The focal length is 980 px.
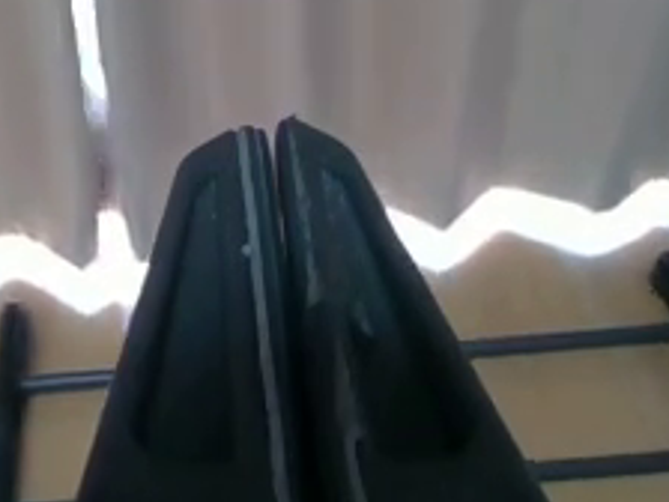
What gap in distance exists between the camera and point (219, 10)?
3.272ft

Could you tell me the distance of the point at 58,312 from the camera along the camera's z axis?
1.11 m

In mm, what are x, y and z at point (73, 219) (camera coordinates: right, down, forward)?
(-301, -37, 1093)

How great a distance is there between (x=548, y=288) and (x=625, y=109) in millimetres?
218

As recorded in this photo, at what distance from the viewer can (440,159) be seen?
114.2 cm

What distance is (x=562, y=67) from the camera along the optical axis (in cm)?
112.0

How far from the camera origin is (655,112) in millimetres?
1174

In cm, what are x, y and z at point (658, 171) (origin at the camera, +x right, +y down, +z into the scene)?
(38.1, -9.8, 124.3)

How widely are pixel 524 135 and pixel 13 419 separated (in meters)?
0.66

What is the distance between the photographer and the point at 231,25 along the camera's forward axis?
3.295 feet

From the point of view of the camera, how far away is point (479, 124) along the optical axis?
1.14m

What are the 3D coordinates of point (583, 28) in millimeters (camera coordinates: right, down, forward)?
(260, -241, 1089)

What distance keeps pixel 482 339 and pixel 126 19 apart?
1.677 feet

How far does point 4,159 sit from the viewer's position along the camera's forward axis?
1.09 meters

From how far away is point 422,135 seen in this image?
112.6 centimetres
